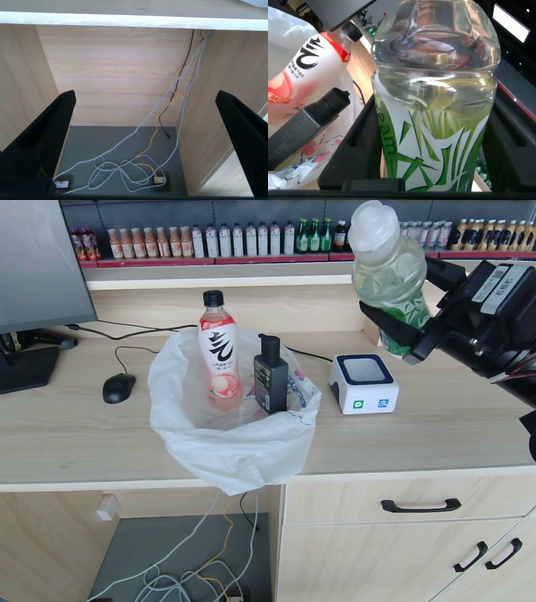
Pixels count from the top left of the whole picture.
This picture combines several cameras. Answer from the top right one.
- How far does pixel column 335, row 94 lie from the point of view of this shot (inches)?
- 8.4in
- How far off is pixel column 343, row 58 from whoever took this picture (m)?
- 0.257m
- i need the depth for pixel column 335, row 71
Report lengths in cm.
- 26.8cm
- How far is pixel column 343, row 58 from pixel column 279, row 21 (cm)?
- 10.1cm
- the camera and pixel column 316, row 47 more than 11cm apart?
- yes
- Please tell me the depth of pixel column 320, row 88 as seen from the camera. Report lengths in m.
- 0.287m
